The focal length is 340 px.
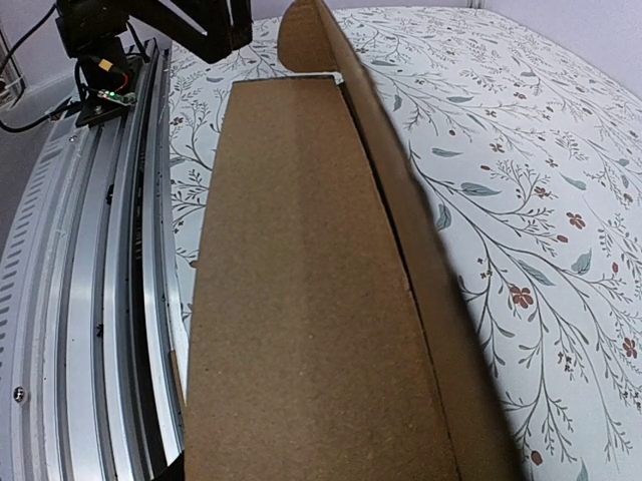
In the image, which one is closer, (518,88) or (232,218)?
(232,218)

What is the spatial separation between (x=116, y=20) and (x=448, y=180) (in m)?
0.403

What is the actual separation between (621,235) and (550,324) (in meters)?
0.125

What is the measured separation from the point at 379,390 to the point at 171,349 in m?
0.157

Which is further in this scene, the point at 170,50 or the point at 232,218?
the point at 170,50

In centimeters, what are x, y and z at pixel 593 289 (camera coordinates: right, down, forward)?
(17.8, 3.4, 17.5)

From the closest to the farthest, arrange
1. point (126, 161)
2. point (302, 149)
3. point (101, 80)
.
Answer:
point (302, 149) < point (126, 161) < point (101, 80)

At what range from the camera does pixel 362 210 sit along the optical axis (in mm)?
94

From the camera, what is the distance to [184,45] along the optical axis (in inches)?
5.53

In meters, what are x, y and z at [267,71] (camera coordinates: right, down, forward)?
(-0.064, -0.194, 0.364)

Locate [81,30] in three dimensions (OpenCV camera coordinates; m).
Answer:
(-0.274, -0.236, 0.272)

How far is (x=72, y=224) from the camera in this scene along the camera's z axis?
222 millimetres

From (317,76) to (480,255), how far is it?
0.461ft

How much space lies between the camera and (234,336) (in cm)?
6.9

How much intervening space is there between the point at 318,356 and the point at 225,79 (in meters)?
0.373

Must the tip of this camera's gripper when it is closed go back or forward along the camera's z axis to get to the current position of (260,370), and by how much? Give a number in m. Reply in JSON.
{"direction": "back", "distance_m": 0.029}

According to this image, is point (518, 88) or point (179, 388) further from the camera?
point (518, 88)

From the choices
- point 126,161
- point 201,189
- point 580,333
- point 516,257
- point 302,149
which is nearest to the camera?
point 302,149

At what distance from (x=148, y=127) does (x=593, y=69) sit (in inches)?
28.01

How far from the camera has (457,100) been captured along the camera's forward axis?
1.033 feet

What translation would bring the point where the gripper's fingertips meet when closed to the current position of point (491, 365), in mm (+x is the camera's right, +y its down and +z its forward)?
(85, 13, 60)

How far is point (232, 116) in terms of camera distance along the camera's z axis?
5.04 inches

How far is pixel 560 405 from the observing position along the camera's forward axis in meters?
0.134

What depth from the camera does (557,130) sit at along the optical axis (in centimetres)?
28.8

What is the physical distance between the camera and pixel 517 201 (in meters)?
0.224

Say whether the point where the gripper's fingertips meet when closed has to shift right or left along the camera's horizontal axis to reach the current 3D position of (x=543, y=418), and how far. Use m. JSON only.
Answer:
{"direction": "right", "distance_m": 0.111}

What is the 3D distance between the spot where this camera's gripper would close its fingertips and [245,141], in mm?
94
